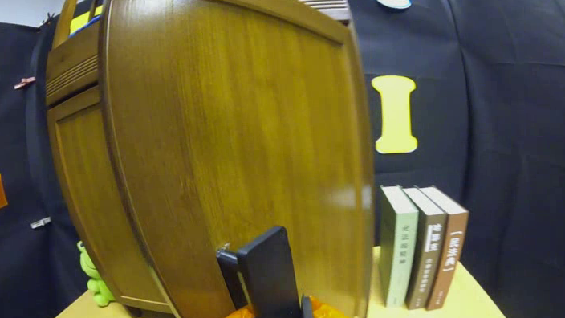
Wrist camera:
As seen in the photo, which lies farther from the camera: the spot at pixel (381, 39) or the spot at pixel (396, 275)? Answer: Between the spot at pixel (381, 39) and the spot at pixel (396, 275), the object deeper in the scene is the spot at pixel (381, 39).
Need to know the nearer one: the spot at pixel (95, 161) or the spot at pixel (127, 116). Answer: Looking at the spot at pixel (95, 161) and the spot at pixel (127, 116), what sits nearer the lens is the spot at pixel (127, 116).
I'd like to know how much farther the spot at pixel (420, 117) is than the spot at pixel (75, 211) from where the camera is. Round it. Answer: The depth offset of the spot at pixel (420, 117) relative to the spot at pixel (75, 211) is 52 cm.
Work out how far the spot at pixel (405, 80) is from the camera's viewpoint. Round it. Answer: The distance from the camera to the spot at pixel (405, 80) is 87 cm.
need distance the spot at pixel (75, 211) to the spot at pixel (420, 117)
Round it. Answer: Going straight from the spot at pixel (75, 211) to the spot at pixel (420, 117) covers 111 cm.
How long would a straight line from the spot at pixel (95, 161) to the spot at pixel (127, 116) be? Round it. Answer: The segment joining the spot at pixel (95, 161) and the spot at pixel (127, 116) has a length of 36 cm.
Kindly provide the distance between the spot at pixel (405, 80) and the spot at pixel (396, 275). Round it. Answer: The spot at pixel (396, 275) lies at a distance from the spot at pixel (405, 80) of about 78 cm.
